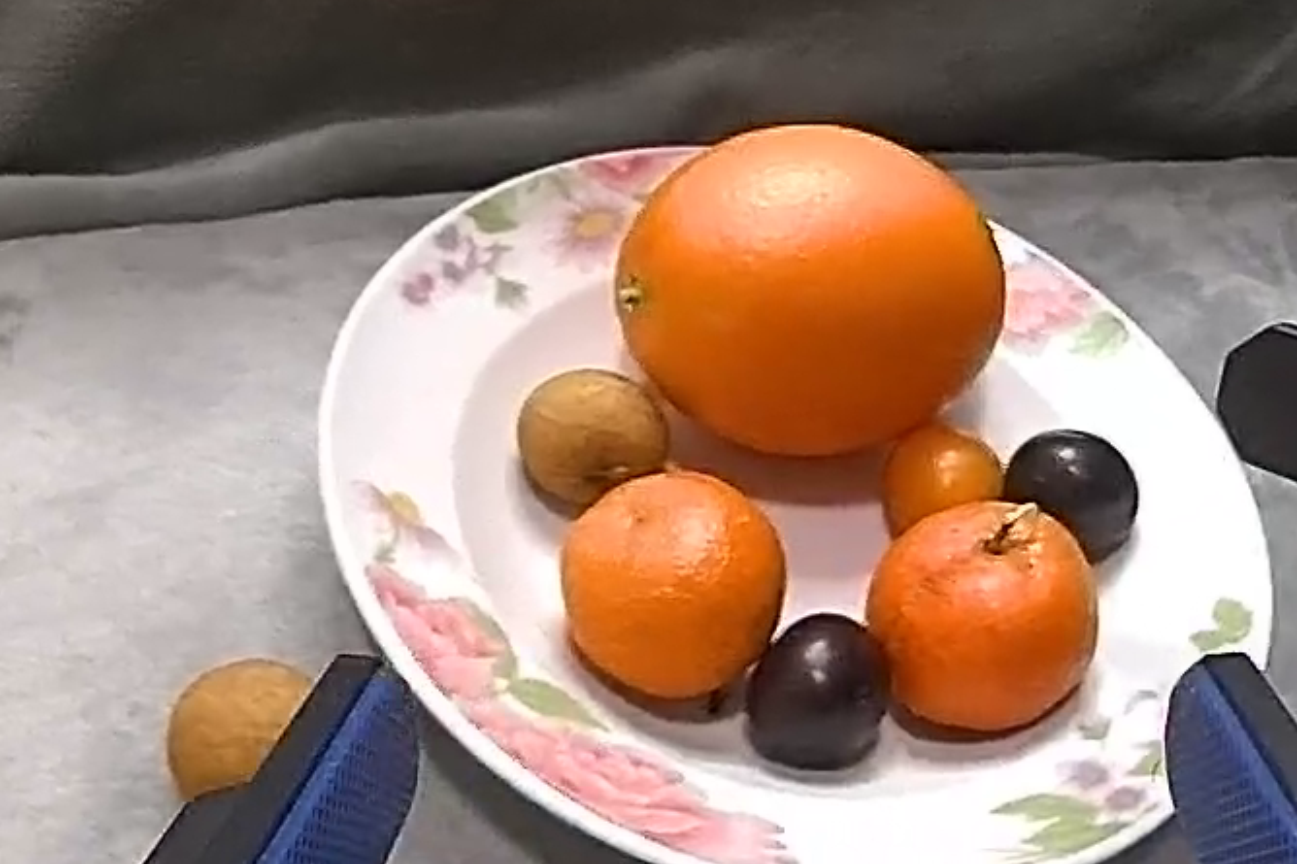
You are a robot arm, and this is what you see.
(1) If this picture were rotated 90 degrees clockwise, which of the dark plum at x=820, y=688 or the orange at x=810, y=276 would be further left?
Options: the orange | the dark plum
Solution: the dark plum
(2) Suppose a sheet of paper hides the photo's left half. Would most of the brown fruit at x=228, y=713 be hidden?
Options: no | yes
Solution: yes
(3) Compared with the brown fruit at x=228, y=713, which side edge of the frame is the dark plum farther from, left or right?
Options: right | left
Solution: left
